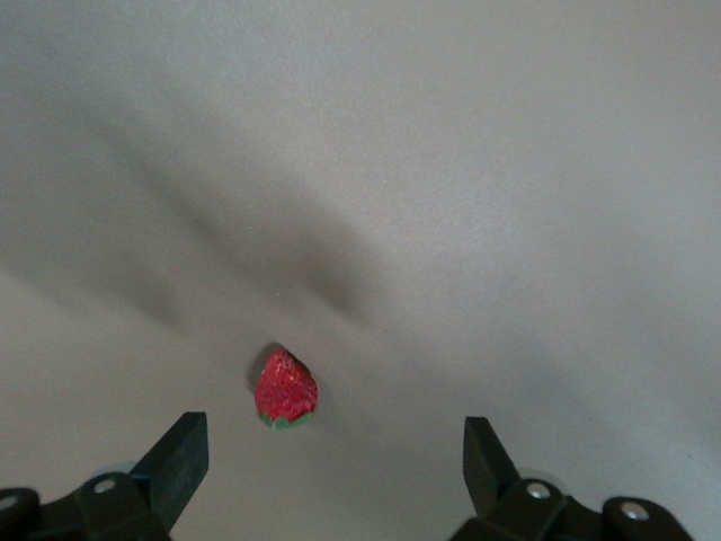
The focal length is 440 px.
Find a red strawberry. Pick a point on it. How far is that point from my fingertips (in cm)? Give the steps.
Where the fingertips would meet: pixel (336, 440), depth ≈ 16.4 cm
Red strawberry: pixel (286, 389), depth ≈ 21.5 cm
Forward = object depth - fingertip depth = 21.5 - 16.4 = 5.1 cm
Right of the fingertips ≈ -2.8 cm
Down from the fingertips ≈ -0.6 cm
Distance = √(forward² + right² + down²) = √(5.1² + (-2.8)² + (-0.6)²) = 5.8 cm
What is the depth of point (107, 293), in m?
0.210
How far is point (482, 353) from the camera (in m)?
0.239
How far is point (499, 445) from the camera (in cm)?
12.9
